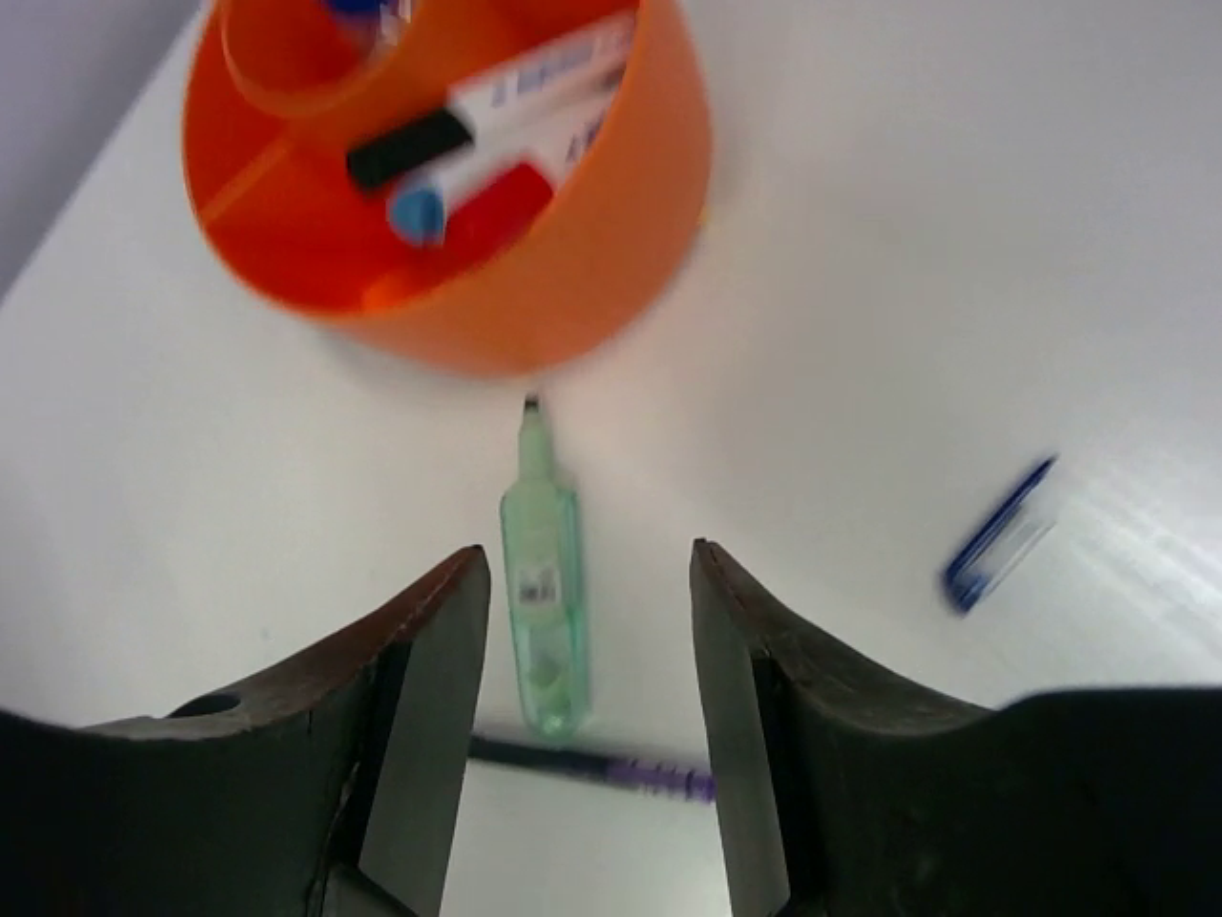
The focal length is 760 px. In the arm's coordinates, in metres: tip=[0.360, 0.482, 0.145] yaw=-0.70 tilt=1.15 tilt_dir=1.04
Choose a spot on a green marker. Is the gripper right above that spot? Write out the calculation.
Green marker: at (541, 535)
Going straight down, the gripper lands at: (712, 594)
Gap right in the picture ≈ -0.054 m
Gap up in the picture ≈ 0.021 m
Picture right, in the arm's axes = (cos(yaw), sin(yaw)) = (cos(-0.70), sin(-0.70)) = (0.765, -0.644)
Picture up, in the arm's axes = (-sin(yaw), cos(yaw)) = (0.644, 0.765)
Move = gap right × picture right + gap up × picture up = -0.054 × (0.765, -0.644) + 0.021 × (0.644, 0.765) = (-0.028, 0.051) m
Target = tip + move = (0.360, 0.482) + (-0.028, 0.051) = (0.332, 0.533) m
Distance to move = √((-0.028)² + 0.051²) = 0.058 m
Lined up (within 0.02 m)? 0.058 ≥ 0.02, so no
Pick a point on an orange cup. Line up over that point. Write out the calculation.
Orange cup: at (281, 214)
Going straight down, the gripper lands at: (712, 594)
Gap right in the picture ≈ -0.104 m
Gap up in the picture ≈ 0.109 m
Picture right, in the arm's axes = (cos(yaw), sin(yaw)) = (cos(-0.70), sin(-0.70)) = (0.765, -0.644)
Picture up, in the arm's axes = (-sin(yaw), cos(yaw)) = (0.644, 0.765)
Move = gap right × picture right + gap up × picture up = -0.104 × (0.765, -0.644) + 0.109 × (0.644, 0.765) = (-0.009, 0.150) m
Target = tip + move = (0.360, 0.482) + (-0.009, 0.150) = (0.351, 0.632) m
Distance to move = √((-0.009)² + 0.150²) = 0.150 m
Already lined up (within 0.02 m)? 0.150 ≥ 0.02, so no
